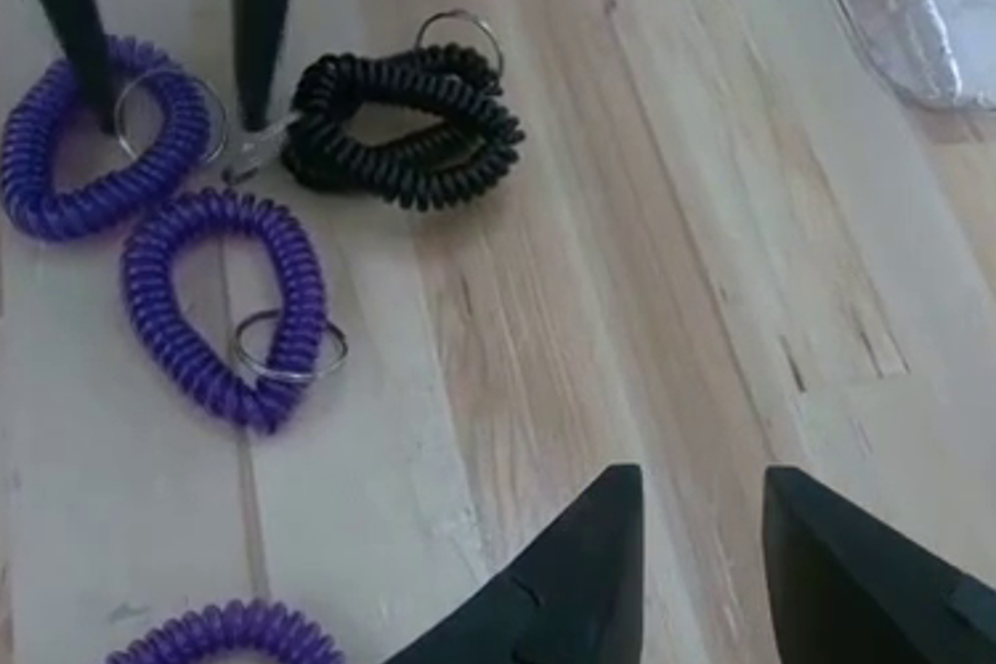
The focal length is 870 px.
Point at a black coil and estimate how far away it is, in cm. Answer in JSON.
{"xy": [434, 168], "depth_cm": 21.6}
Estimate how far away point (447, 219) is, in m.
0.22
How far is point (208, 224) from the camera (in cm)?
19.5
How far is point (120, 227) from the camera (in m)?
0.19
